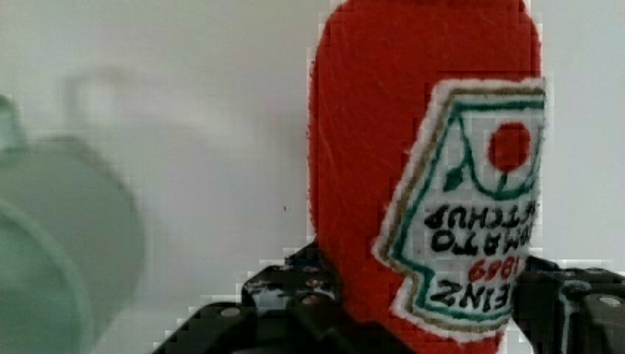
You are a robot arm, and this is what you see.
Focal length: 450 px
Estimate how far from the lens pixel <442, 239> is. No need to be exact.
0.12 m.
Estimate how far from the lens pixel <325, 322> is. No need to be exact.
0.10 m.
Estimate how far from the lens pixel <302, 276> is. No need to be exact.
0.12 m.
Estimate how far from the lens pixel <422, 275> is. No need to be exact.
0.12 m.
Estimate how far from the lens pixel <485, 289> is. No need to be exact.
0.12 m.
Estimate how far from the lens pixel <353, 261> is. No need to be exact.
0.12 m.
